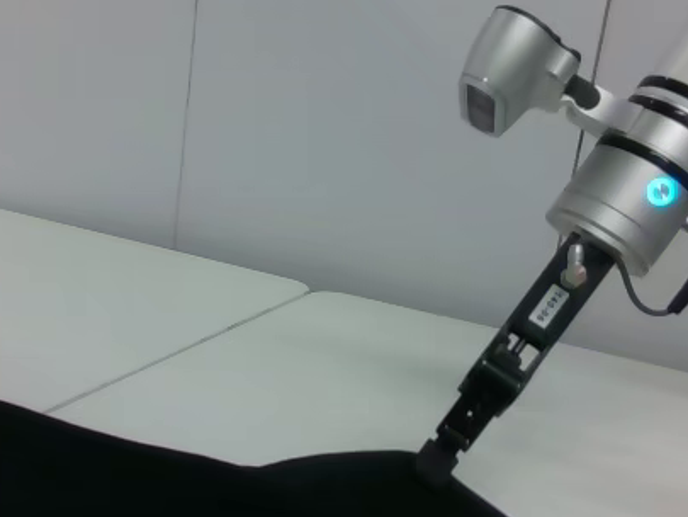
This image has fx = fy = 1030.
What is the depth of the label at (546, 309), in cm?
49.0
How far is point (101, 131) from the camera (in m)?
1.040
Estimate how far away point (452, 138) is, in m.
0.900
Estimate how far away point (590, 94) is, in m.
0.516
